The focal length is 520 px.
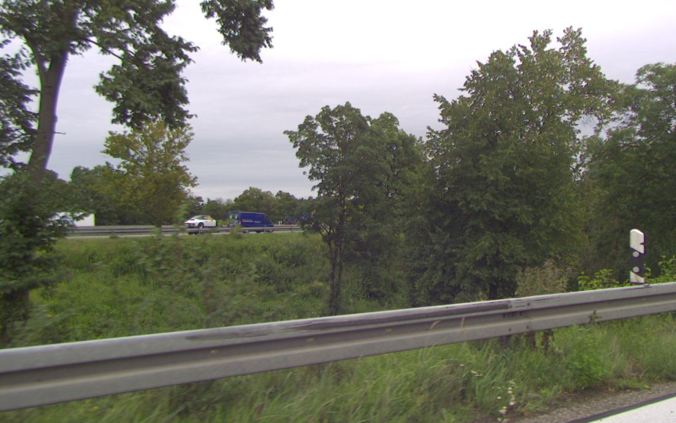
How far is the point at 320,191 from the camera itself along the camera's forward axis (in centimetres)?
3312

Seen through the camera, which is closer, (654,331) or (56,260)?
(654,331)

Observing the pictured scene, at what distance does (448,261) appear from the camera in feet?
67.7

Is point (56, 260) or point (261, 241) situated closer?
point (56, 260)

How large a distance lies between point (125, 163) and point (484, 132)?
1037 inches

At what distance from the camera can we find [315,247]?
162 ft

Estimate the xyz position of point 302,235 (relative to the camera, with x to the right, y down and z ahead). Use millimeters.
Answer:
(-3554, 2336, 52183)

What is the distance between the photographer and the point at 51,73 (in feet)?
29.7

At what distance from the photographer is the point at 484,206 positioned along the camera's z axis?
19678 millimetres

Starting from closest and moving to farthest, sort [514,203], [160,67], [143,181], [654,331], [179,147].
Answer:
[654,331] < [160,67] < [514,203] < [143,181] < [179,147]

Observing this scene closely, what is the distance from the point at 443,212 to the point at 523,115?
6.73m

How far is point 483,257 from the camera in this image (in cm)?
1941

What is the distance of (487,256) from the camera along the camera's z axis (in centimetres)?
1967

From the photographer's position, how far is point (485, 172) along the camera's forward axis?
777 inches

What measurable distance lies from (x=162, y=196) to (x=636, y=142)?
3165 cm

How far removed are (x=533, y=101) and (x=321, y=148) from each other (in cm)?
1606

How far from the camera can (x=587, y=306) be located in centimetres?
516

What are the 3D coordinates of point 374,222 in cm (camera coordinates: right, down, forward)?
(265, 75, 3723)

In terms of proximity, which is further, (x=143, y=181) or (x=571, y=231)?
(x=143, y=181)

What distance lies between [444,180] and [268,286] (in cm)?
2237

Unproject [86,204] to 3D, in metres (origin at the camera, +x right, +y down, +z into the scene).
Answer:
(-4.33, -0.11, 9.04)

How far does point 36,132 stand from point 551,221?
1704 cm

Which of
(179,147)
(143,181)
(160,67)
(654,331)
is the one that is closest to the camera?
(654,331)
